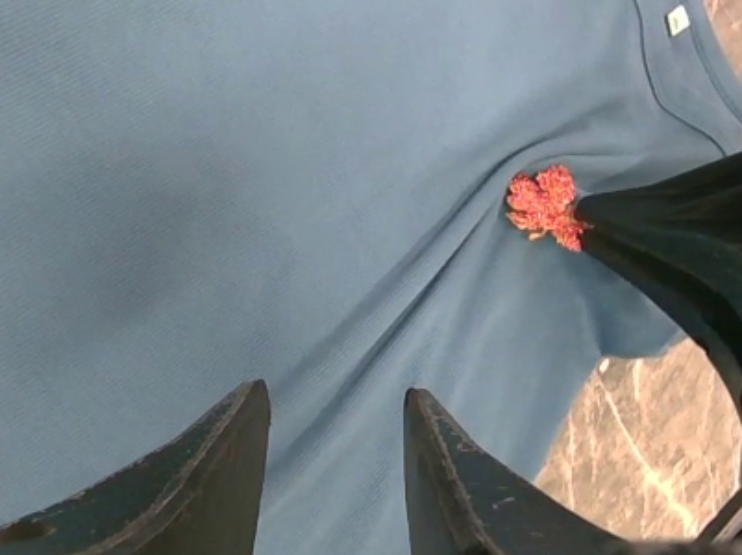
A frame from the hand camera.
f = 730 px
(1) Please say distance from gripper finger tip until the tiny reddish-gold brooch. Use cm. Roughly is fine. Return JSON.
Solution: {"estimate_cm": 21}
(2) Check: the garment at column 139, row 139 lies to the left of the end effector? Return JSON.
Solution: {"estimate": true}
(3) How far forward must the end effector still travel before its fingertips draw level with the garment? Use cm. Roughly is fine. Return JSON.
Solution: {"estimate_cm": 12}
